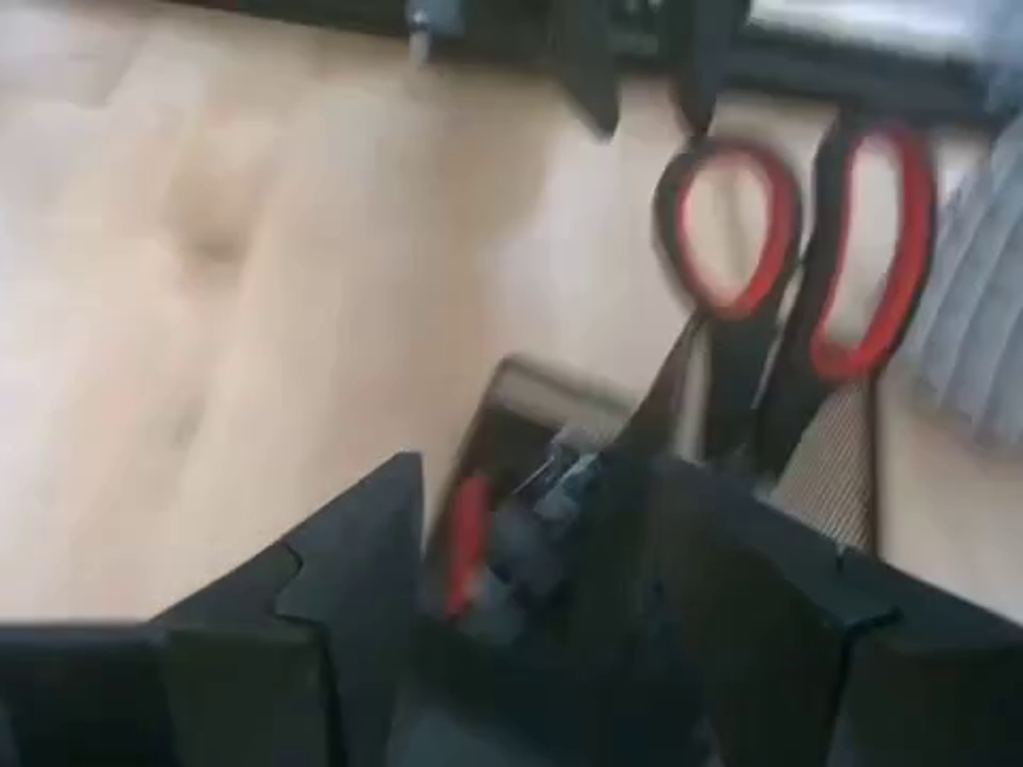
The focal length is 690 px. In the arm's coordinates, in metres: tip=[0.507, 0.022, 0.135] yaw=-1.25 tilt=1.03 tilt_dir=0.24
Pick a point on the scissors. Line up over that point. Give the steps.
Scissors: pixel (764, 403)
Where the gripper would land: (454, 702)
Offset right in the picture ≈ 0.076 m
Offset up in the picture ≈ 0.062 m
Picture right, in the arm's axes = (cos(yaw), sin(yaw)) = (cos(-1.25), sin(-1.25)) = (0.315, -0.949)
Picture up, in the arm's axes = (-sin(yaw), cos(yaw)) = (0.949, 0.315)
Move = offset right × picture right + offset up × picture up = 0.076 × (0.315, -0.949) + 0.062 × (0.949, 0.315) = (0.083, -0.053) m
New position = tip + move = (0.507, 0.022) + (0.083, -0.053) = (0.590, -0.031) m
Length of the move = √(0.083² + (-0.053)²) = 0.098 m
Already lined up (within 0.02 m)? 0.098 ≥ 0.02, so no
